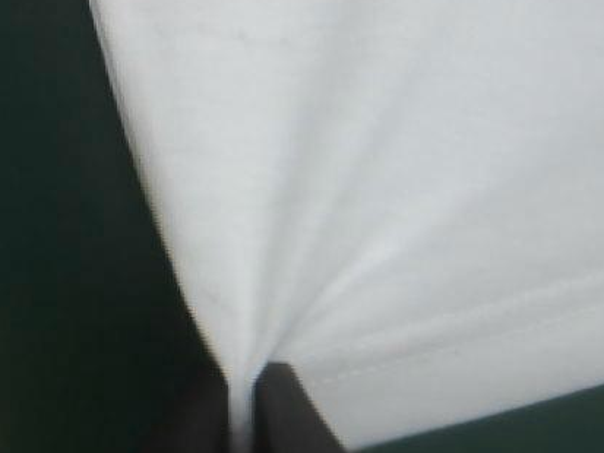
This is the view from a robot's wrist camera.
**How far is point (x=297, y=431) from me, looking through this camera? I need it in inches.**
4 inches.

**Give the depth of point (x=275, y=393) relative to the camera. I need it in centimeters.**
10 centimeters.

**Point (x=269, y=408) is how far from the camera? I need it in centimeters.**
10 centimeters.

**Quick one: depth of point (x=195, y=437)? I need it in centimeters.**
9 centimeters.

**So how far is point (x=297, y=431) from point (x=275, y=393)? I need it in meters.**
0.01 meters.

